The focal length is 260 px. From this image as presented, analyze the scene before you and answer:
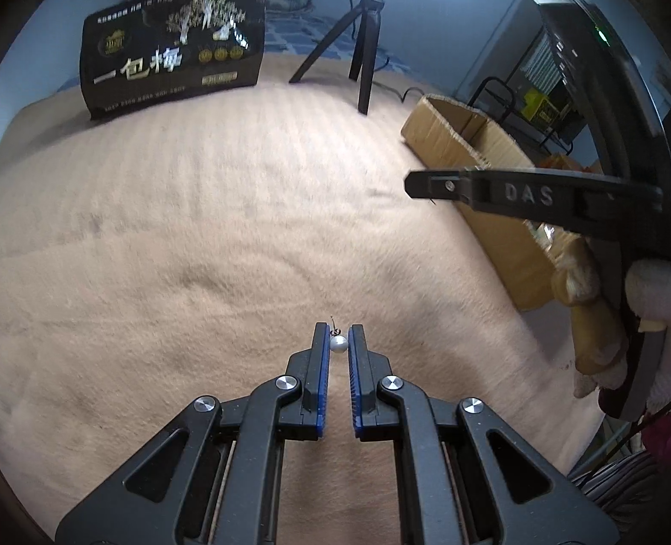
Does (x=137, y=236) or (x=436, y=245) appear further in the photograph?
(x=436, y=245)

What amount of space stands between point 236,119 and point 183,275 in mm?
185

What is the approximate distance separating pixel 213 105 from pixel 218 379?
0.284 metres

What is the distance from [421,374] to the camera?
0.161m

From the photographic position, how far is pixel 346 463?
12.2 centimetres

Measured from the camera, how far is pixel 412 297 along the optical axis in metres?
0.186

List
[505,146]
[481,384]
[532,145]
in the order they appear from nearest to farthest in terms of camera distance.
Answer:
[481,384], [505,146], [532,145]

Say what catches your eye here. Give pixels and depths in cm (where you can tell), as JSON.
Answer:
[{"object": "pearl earring", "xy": [338, 343], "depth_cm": 11.9}, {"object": "box", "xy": [442, 128], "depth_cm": 22.1}, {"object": "beige plush cloth", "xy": [208, 209], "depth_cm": 17.3}, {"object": "black snack bag", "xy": [174, 56]}]

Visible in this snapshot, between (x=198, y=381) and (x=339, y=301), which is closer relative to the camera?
(x=198, y=381)

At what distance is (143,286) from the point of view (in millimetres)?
134

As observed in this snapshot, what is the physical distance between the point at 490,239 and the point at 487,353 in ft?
0.365

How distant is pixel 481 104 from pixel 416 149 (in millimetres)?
2306

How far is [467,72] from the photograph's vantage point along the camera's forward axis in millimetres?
1443

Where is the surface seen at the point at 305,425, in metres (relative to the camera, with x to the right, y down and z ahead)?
(-0.008, 0.042, 0.062)

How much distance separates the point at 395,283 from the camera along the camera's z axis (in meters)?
0.188

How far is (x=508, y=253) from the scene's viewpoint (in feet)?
0.683

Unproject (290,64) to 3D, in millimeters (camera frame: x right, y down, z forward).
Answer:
(-77, -355, 341)

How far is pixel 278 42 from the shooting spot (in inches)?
17.87
